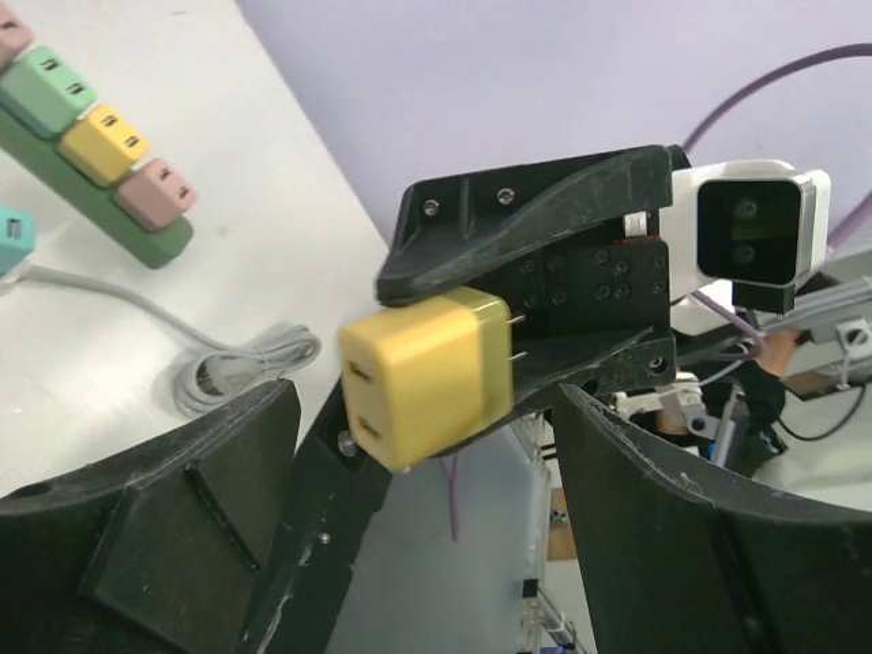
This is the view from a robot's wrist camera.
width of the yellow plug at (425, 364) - 5.1 cm
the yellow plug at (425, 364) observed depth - 14.2 cm
